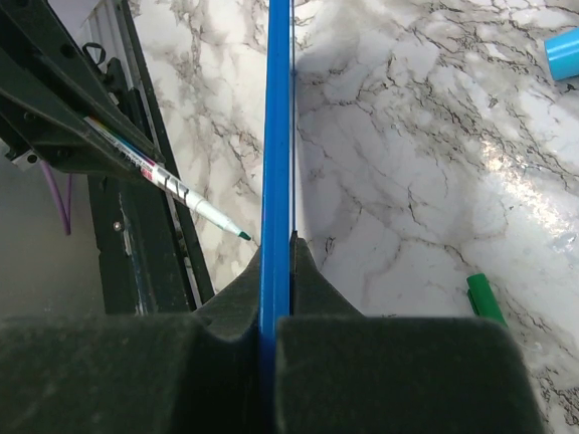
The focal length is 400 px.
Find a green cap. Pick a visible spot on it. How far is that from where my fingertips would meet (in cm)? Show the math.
Where the fingertips would meet: at (286, 247), depth ≈ 14.9 cm
Green cap: at (486, 298), depth ≈ 22.6 cm
Forward = object depth − fingertip depth = 22.6 − 14.9 = 7.7 cm
Right of the fingertips ≈ 11.2 cm
Down from the fingertips ≈ 4.0 cm
Straight-line distance = √(forward² + right² + down²) = √(7.7² + 11.2² + 4.0²) = 14.2 cm
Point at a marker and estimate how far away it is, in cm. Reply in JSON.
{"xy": [194, 198], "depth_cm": 22.2}
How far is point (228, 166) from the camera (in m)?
0.394
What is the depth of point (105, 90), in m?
0.235
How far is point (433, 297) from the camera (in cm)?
25.0
